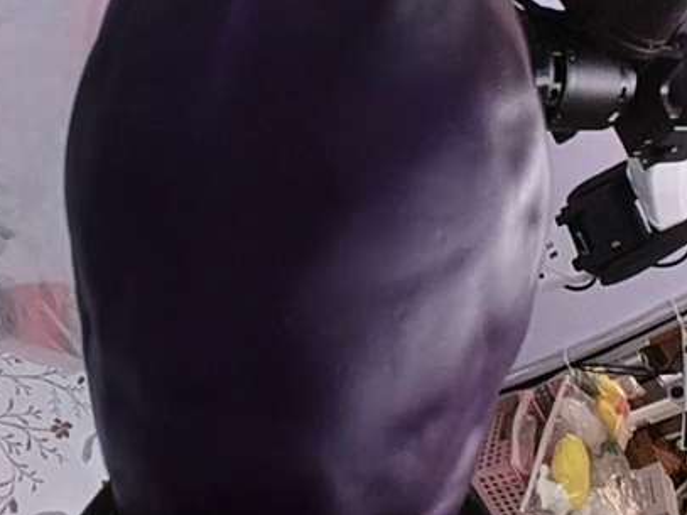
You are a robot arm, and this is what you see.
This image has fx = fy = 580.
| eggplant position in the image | 302,265 |
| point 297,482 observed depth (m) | 0.063 |
